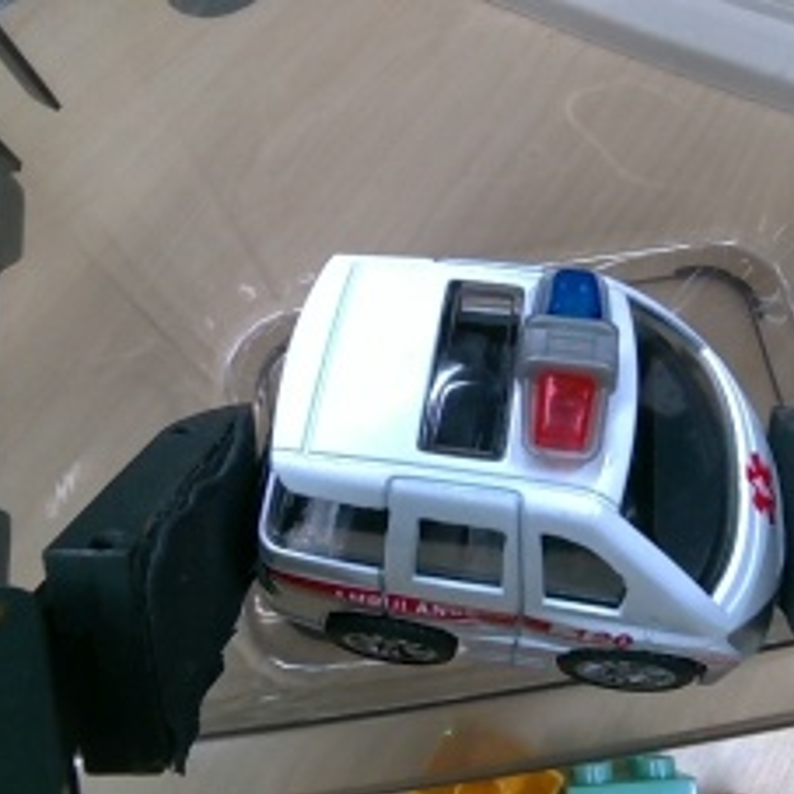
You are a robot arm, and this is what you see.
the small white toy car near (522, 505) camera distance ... 8.0 cm
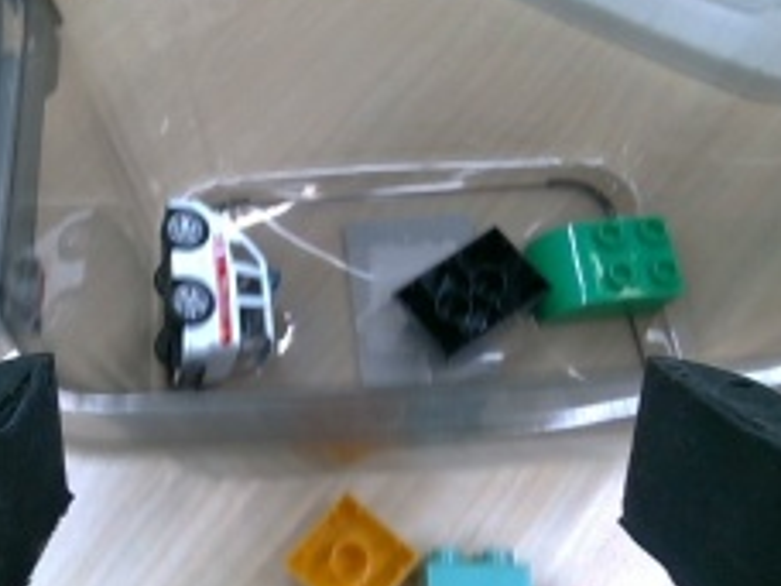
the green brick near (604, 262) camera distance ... 27.0 cm
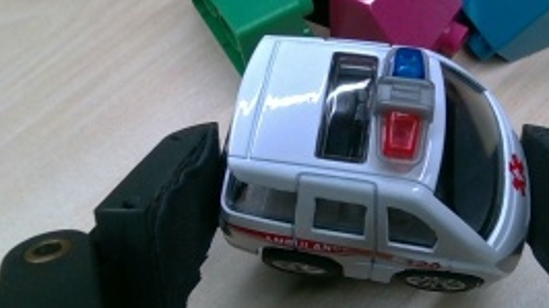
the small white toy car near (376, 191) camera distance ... 7.1 cm
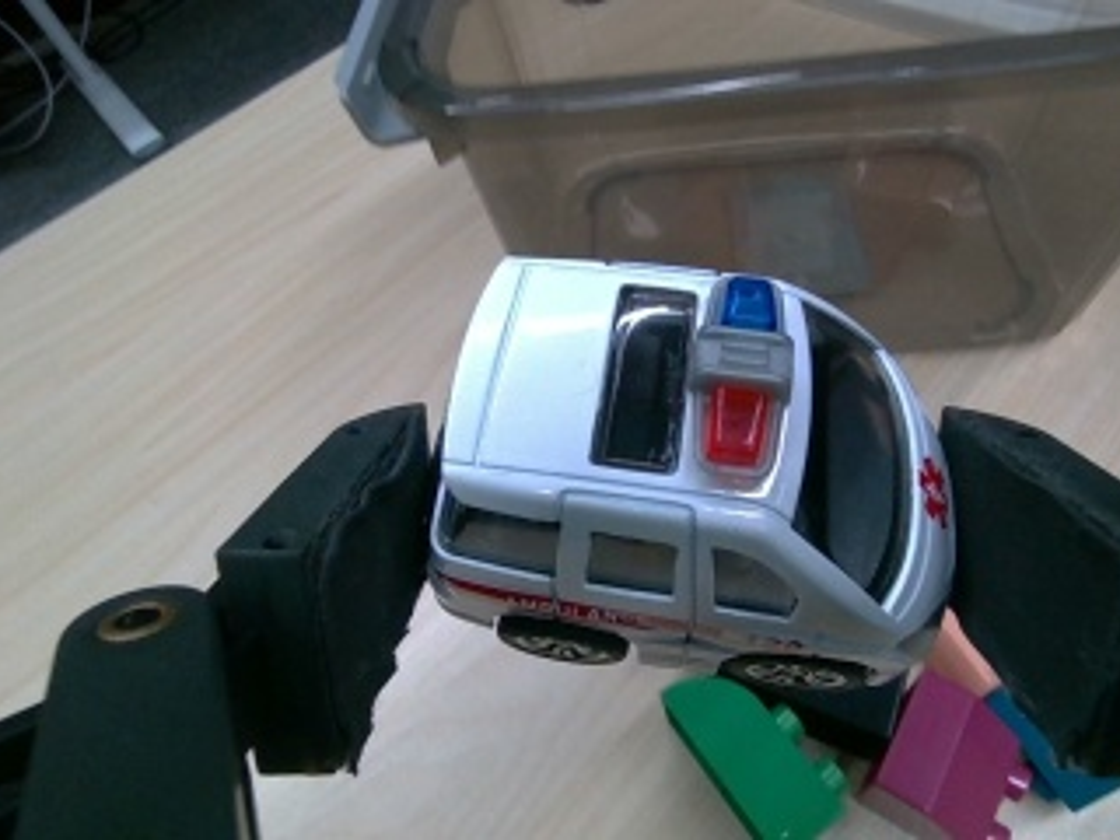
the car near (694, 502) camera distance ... 8.0 cm
